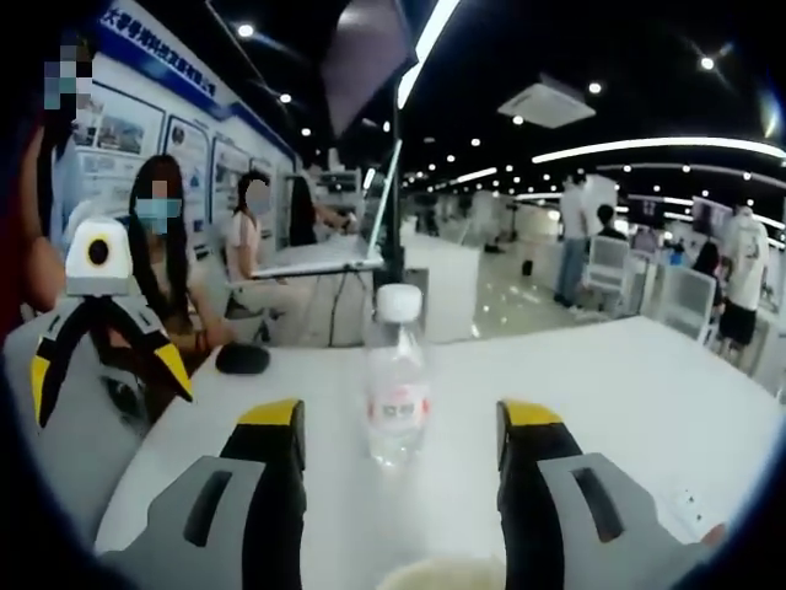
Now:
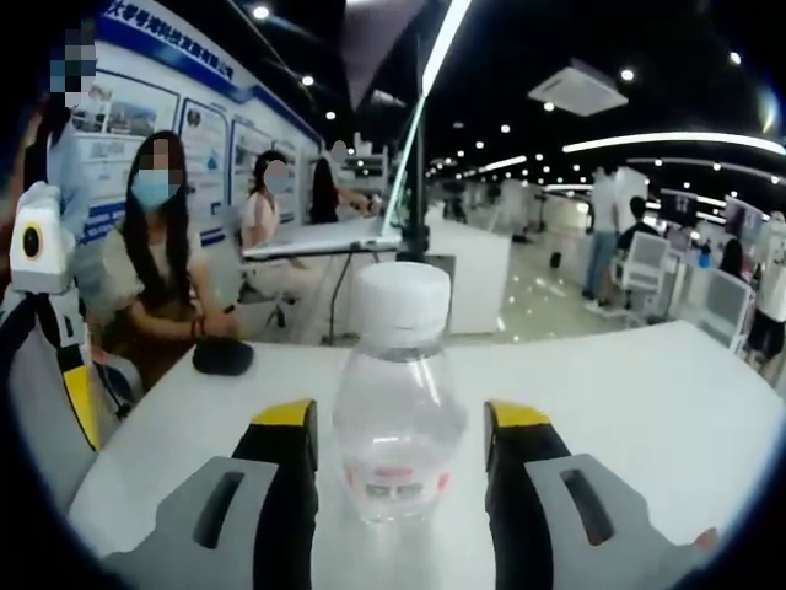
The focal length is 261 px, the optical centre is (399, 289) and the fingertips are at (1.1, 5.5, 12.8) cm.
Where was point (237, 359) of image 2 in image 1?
[256, 360]
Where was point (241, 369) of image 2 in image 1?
[259, 369]
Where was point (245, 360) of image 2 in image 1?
[262, 362]
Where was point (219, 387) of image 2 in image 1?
[243, 384]
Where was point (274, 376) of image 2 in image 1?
[289, 373]
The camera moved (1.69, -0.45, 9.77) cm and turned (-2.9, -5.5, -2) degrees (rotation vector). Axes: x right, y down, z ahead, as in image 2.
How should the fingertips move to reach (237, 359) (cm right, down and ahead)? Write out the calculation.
Match in image 1: (256, 360)
Lens distortion: too large to triangulate
Depth ≈ 28.1 cm
Right of the camera ≈ -20.8 cm
Down from the camera ≈ 9.0 cm
Offset = (right, down, depth) − fingertips = (-20.8, 9.0, 28.1) − (1.1, 5.5, 12.8) = (-21.9, 3.5, 15.3) cm
If I closed now, would that point be between the fingertips? no
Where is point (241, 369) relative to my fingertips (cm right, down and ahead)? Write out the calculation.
Match in image 1: (259, 369)
Lens distortion: too large to triangulate
Depth ≈ 27.6 cm
Right of the camera ≈ -20.0 cm
Down from the camera ≈ 10.1 cm
Offset = (right, down, depth) − fingertips = (-20.0, 10.1, 27.6) − (1.1, 5.5, 12.8) = (-21.1, 4.6, 14.8) cm
If I closed now, would that point be between the fingertips? no
